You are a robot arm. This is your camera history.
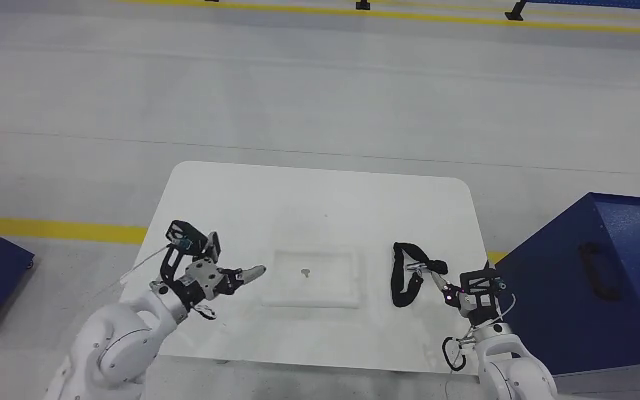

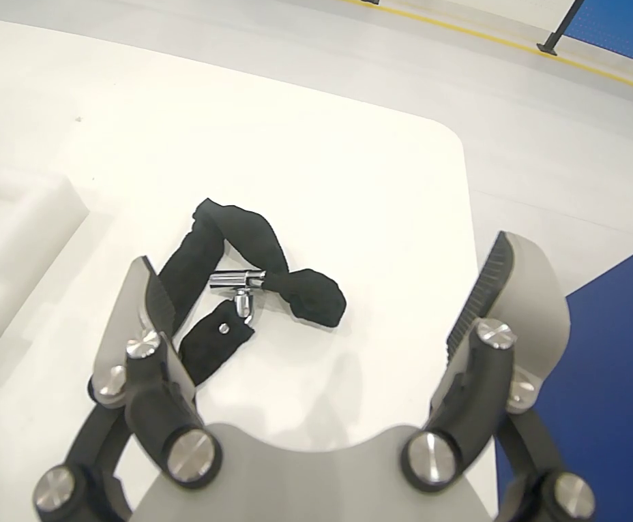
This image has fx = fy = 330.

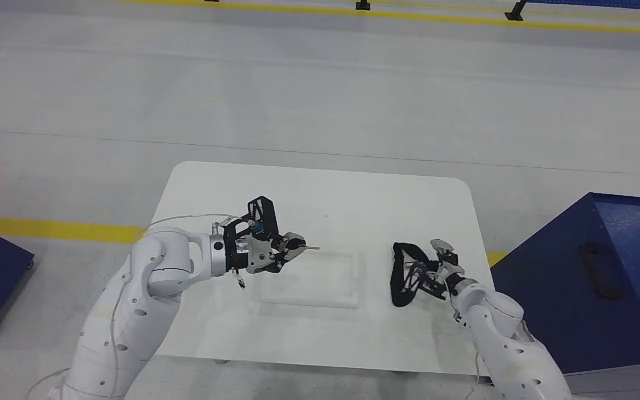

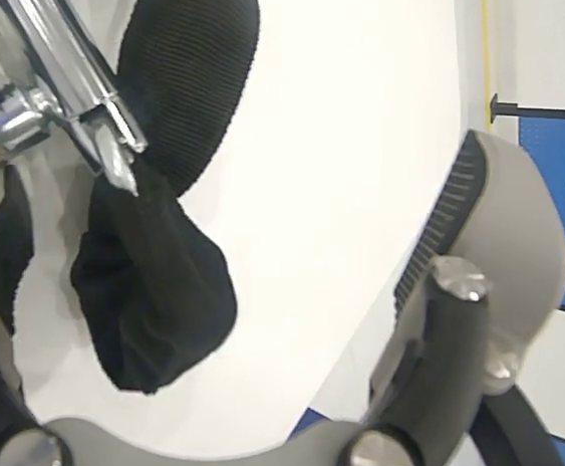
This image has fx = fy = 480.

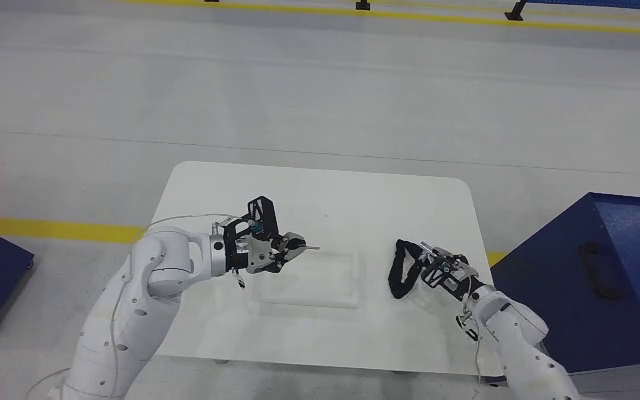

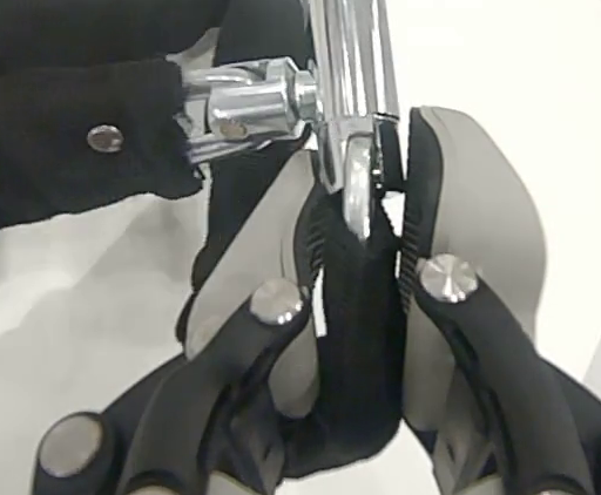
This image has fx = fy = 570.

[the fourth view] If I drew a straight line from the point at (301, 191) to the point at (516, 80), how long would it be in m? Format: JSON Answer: {"estimate_m": 3.114}
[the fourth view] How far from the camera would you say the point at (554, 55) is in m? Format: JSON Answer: {"estimate_m": 2.713}
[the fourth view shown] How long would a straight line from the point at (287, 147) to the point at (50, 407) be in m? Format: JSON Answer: {"estimate_m": 0.141}
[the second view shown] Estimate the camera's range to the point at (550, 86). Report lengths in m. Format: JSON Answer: {"estimate_m": 2.071}
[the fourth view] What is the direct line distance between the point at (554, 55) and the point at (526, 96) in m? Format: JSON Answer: {"estimate_m": 0.280}
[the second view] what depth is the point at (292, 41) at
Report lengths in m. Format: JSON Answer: {"estimate_m": 1.859}
